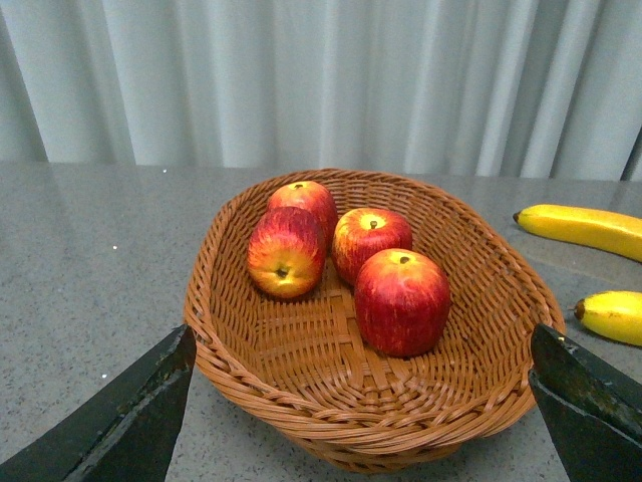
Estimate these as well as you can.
Prompt: Depth reading at pixel (306, 434)?
a. 6.7 inches
b. 4.2 inches
c. 1.7 inches
d. 2.7 inches
Response: a

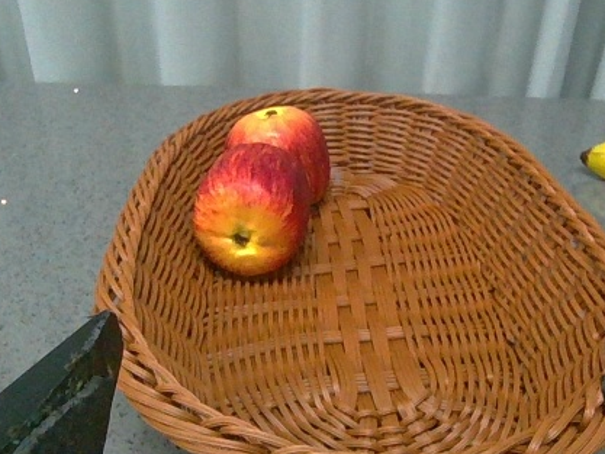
Prompt: Depth reading at pixel (597, 266)?
a. 26.7 inches
b. 6.7 inches
c. 16.9 inches
d. 10.6 inches
Response: d

